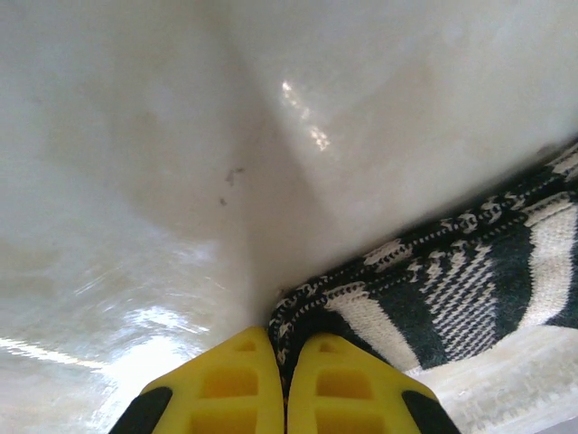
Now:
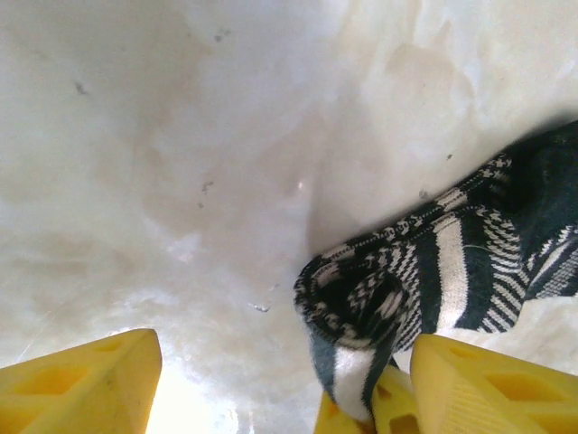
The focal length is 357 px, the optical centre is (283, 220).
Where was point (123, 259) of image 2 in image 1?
[107, 272]
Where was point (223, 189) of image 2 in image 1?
[258, 178]
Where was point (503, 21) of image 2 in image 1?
out of view
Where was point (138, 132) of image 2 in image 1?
[120, 81]
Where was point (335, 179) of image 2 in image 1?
[424, 168]
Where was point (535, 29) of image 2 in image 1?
out of view
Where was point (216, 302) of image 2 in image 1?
[237, 319]
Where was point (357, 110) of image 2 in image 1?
[485, 61]
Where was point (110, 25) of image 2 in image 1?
out of view
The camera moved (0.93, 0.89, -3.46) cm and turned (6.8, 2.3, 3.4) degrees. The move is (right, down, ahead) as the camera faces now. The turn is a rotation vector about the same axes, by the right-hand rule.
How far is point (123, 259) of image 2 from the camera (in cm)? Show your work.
Match in image 1: (107, 272)
Lens distortion: small
With the camera's turn undone = (107, 272) rotated by (-6.8, -2.3, -3.4) degrees = (89, 329)
Shift in y = 329 - 259 = 70 px
Pixels from centre = 329 - 220 = 109 px
Depth = (focal length * move down - pixels from centre * move ahead) / shift = (357 * 0.89 - 109 * (-3.46)) / 70 = (317.73 - (-377.14)) / 70 = 694.87 / 70 = 9.9 cm
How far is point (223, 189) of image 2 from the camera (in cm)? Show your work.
Match in image 1: (258, 178)
Lens distortion: small
With the camera's turn undone = (258, 178) rotated by (-6.8, -2.3, -3.4) degrees = (243, 222)
Shift in y = 222 - 189 = 33 px
Pixels from centre = 222 - 220 = 2 px
Depth = (focal length * move down - pixels from centre * move ahead) / shift = (357 * 0.89 - 2 * (-3.46)) / 33 = (317.73 - (-6.92)) / 33 = 324.65 / 33 = 9.8 cm
